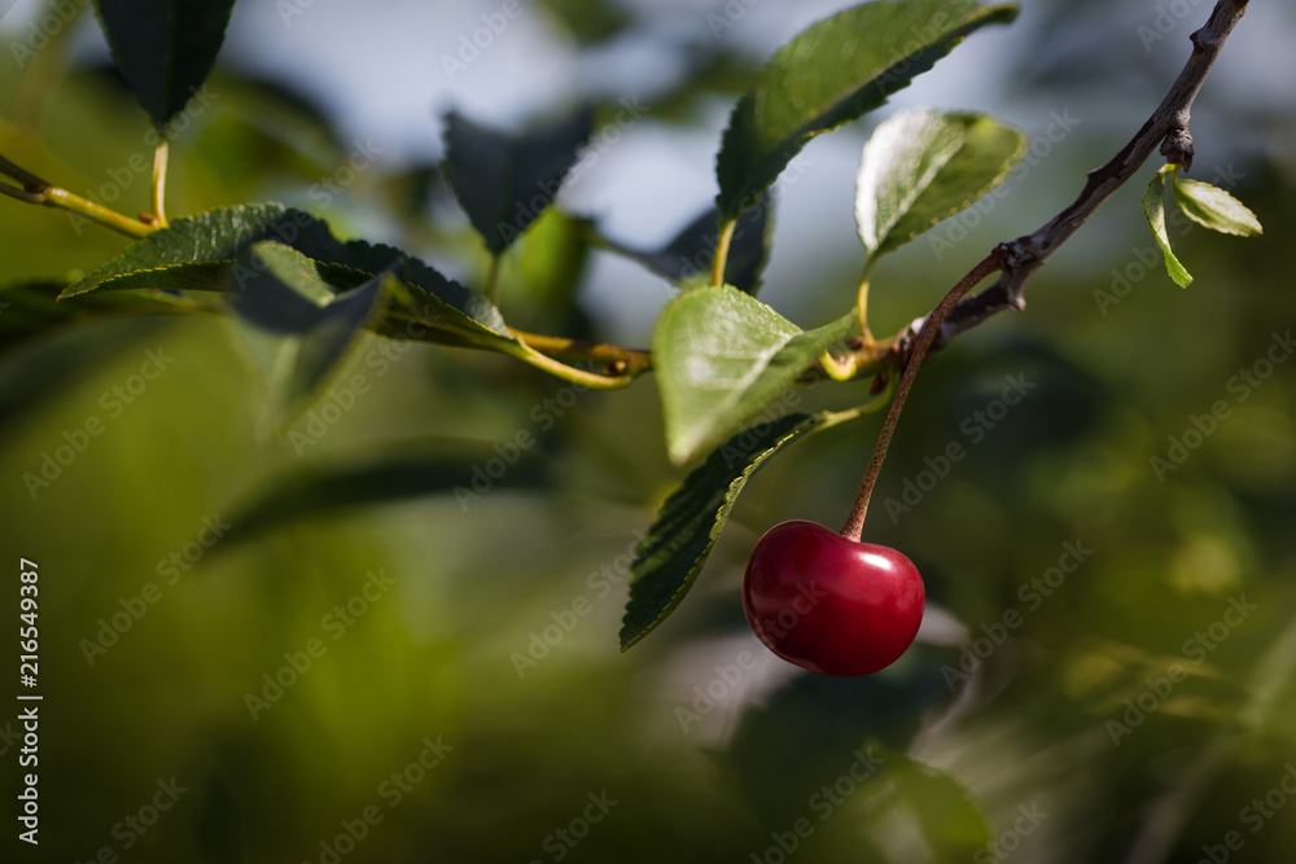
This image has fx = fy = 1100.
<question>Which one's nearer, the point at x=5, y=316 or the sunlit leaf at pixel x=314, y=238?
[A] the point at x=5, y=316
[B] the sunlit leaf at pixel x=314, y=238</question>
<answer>[B] the sunlit leaf at pixel x=314, y=238</answer>
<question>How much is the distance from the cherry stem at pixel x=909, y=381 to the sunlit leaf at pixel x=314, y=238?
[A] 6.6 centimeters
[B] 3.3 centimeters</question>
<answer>[A] 6.6 centimeters</answer>
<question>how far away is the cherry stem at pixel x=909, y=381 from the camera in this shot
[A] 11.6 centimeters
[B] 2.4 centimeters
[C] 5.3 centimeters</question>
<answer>[A] 11.6 centimeters</answer>
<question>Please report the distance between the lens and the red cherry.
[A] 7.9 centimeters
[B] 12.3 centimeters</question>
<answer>[B] 12.3 centimeters</answer>
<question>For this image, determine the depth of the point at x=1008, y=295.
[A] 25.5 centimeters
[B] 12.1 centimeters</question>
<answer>[B] 12.1 centimeters</answer>
